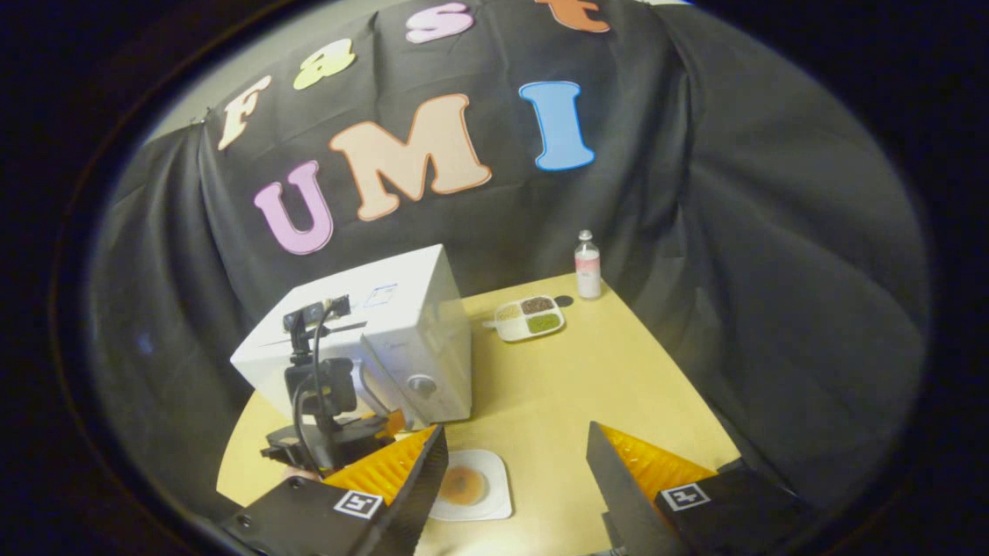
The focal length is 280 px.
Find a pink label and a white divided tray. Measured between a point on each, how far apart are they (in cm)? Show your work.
Pink label: at (588, 267), depth ~ 65.0 cm
White divided tray: at (527, 316), depth ~ 69.6 cm
Gap in the image plane ~ 19.6 cm
Depth gap = 69.6 - 65.0 = 4.6 cm
Distance = sqrt(gap in the image plane**2 + depth gap**2) = sqrt(19.6**2 + 4.6**2) = 20.1 cm
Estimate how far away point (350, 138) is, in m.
0.49
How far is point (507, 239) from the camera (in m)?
0.74
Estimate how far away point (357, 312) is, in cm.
37.7
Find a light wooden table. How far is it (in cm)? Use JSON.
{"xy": [599, 377], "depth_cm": 49.0}
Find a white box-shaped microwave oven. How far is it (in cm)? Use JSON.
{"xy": [405, 332], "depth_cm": 33.7}
